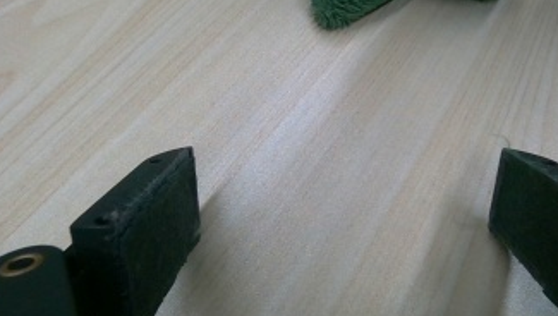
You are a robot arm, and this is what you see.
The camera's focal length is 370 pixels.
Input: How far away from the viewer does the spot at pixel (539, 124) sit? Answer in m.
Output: Around 0.111 m.
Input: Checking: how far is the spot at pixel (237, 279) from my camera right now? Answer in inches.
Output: Around 3.9 in.
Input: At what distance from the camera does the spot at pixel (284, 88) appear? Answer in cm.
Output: Around 12.5 cm.
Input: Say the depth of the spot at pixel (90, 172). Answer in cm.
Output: Around 11.7 cm.
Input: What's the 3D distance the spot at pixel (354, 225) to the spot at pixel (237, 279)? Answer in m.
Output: Around 0.034 m.
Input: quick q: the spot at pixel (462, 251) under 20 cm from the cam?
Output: Yes.
